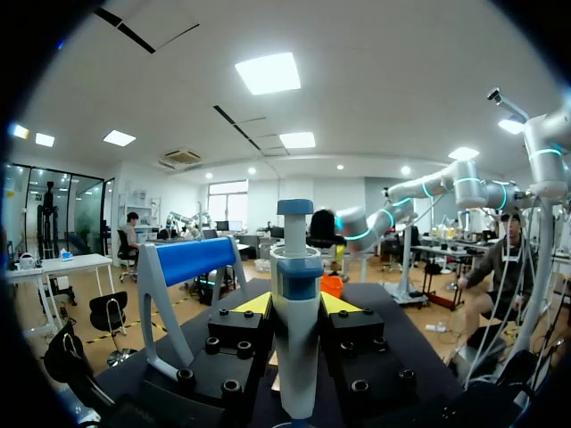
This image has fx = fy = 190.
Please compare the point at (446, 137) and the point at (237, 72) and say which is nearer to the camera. The point at (237, 72)
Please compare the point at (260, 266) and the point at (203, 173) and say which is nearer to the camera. The point at (260, 266)
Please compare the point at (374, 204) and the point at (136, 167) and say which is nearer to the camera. The point at (136, 167)
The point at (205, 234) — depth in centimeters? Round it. 227 cm
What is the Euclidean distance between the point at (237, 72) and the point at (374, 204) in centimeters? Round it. 510 cm
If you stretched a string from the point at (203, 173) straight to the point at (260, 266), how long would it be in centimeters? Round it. 318 cm
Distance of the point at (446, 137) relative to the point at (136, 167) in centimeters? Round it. 685 cm
